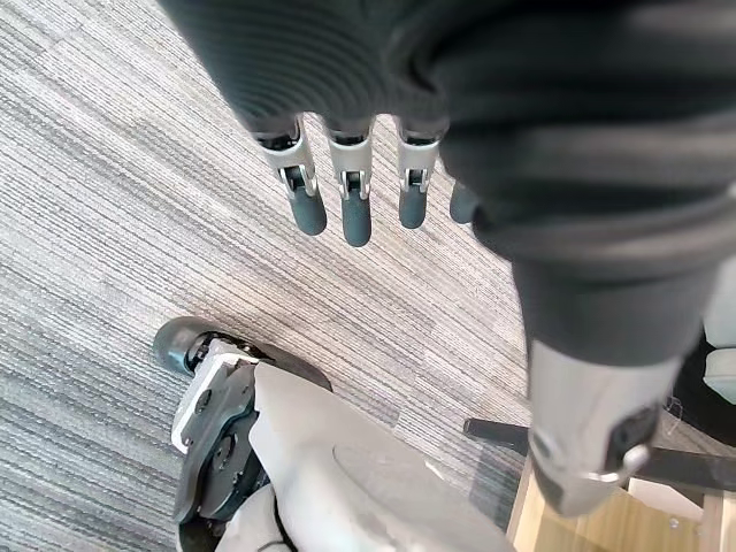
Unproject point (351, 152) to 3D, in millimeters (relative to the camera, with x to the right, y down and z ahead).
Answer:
(-10, -50, 126)

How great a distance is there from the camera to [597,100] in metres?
0.040

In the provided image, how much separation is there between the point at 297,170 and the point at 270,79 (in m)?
0.065

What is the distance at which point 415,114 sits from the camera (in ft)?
0.225

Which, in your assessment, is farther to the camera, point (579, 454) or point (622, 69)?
point (579, 454)

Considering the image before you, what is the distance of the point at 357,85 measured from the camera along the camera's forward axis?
6.5 cm

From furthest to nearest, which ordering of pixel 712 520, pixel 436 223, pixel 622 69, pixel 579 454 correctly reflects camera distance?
1. pixel 436 223
2. pixel 712 520
3. pixel 579 454
4. pixel 622 69

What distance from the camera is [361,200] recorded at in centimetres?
15.9

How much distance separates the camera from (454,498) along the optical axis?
8.1 centimetres

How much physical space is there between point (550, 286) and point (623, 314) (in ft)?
0.034

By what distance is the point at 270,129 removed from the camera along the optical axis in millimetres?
93

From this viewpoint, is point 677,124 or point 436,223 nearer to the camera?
point 677,124

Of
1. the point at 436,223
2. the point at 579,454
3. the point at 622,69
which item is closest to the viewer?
the point at 622,69

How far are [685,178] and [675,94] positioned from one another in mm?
10

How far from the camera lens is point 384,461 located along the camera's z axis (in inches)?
3.35

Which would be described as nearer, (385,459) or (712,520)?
(385,459)

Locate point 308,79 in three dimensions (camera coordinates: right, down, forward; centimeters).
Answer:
(-1.4, -4.0, 6.7)

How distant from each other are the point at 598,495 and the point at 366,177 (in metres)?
0.133

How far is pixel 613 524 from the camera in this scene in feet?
1.173

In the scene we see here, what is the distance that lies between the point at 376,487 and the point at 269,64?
0.088m

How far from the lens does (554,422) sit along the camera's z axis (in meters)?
0.067

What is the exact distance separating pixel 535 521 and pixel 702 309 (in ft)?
1.243

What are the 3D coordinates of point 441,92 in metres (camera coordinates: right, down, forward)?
(0.009, -0.028, 0.050)
